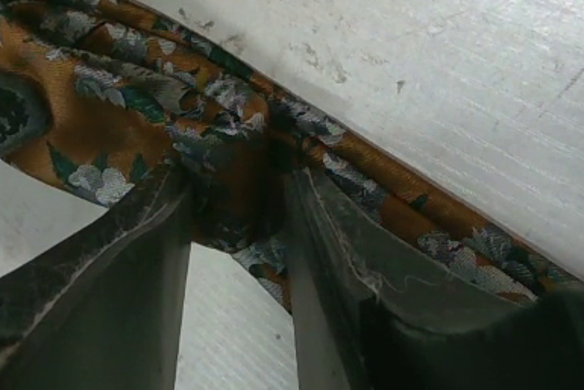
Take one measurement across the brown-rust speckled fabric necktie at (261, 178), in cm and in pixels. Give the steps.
True size ≈ 3.8 cm
Endpoints: (225, 250), (301, 101)
Size in pixels = √((301 - 225)² + (250 - 101)²) = 167 px
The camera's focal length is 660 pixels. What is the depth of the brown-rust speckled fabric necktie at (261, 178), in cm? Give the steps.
Depth = focal length · true size / size in pixels = 660 · 3.8 / 167 = 15.0 cm
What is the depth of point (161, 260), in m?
0.11
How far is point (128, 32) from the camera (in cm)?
16.6
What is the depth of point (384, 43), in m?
0.14
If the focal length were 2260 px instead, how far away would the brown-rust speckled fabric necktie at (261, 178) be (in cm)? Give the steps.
Depth = focal length · true size / size in pixels = 2260 · 3.8 / 167 = 51.4 cm
